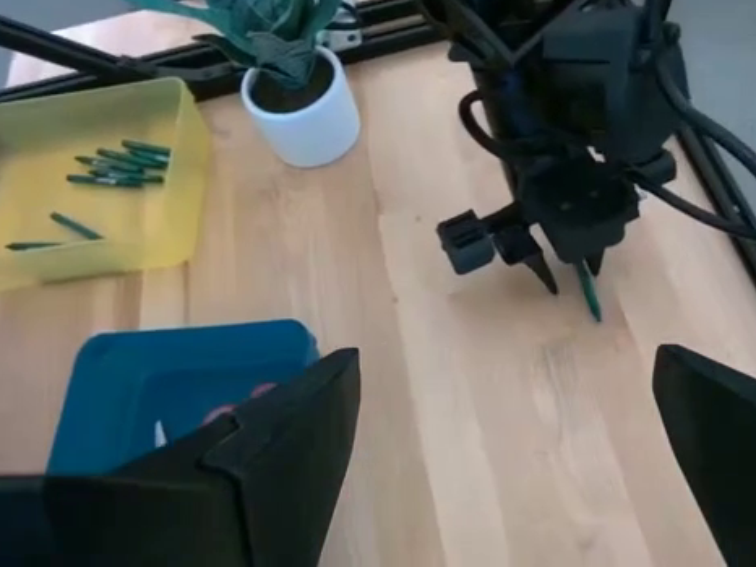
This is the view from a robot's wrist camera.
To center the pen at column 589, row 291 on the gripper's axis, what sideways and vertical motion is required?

right by 102 mm; down by 111 mm

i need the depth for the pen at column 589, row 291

440 mm

